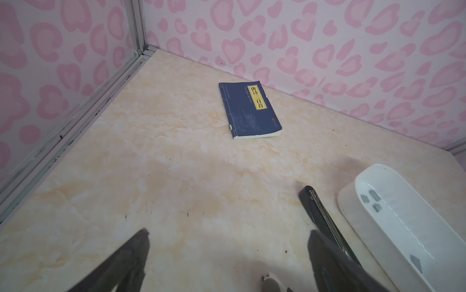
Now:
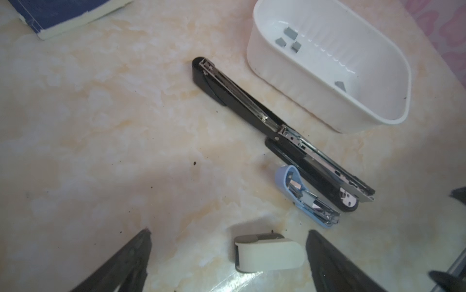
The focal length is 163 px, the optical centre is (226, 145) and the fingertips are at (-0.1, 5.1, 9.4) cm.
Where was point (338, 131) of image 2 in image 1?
out of view
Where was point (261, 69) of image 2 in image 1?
[348, 212]
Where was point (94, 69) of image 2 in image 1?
[249, 163]
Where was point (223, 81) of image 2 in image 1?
[321, 208]
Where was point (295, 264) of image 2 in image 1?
out of view
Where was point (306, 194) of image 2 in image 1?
out of view
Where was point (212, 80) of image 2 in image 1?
[314, 204]
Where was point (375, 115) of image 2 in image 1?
out of view
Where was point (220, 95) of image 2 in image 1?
[315, 216]
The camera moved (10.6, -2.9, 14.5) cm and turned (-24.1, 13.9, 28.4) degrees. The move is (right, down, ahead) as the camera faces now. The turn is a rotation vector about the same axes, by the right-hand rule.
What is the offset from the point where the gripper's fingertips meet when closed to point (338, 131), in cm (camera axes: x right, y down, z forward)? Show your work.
Match in image 1: out of view, so can't triangulate
Estimated depth ≈ 26.0 cm
Right of the camera ≈ 17.9 cm
Down from the camera ≈ -2.0 cm
From the fingertips = (right, down, depth) - fingertips = (17.9, -2.0, 26.0) - (-0.1, 5.1, 9.4) = (18.0, -7.1, 16.6) cm
Would the fingertips close on that exact spot? no
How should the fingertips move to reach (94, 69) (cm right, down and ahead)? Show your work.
Match in image 1: (249, 163)
Lens distortion: small
With the camera's turn undone = (249, 163) rotated by (24.1, -13.9, -28.4) degrees = (199, 91)
Shift in x = 199 - 94 = 105 px
Pixels from centre = 199 - 226 = -27 px
Depth = (focal length * move right - pixels from centre * move ahead) / shift = (163 * 10.6 - (-27) * 14.5) / 105 = (1727.8 - (-391.5)) / 105 = 2119.3 / 105 = 20.2 cm
Right of the camera ≈ -16.4 cm
Down from the camera ≈ -8.8 cm
From the fingertips = (right, down, depth) - fingertips = (-16.4, -8.8, 20.2) - (-0.1, 5.1, 9.4) = (-16.3, -13.9, 10.8) cm
Would the fingertips close on that exact spot? no
